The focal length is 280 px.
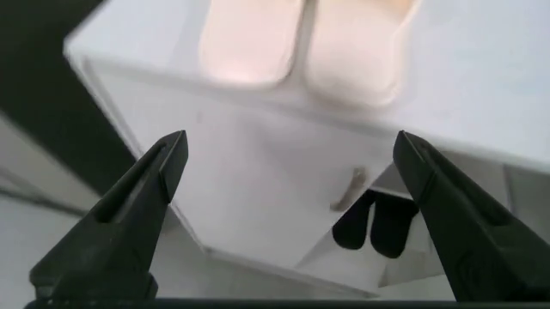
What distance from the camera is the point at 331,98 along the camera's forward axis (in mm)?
249

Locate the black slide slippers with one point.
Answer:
(378,225)
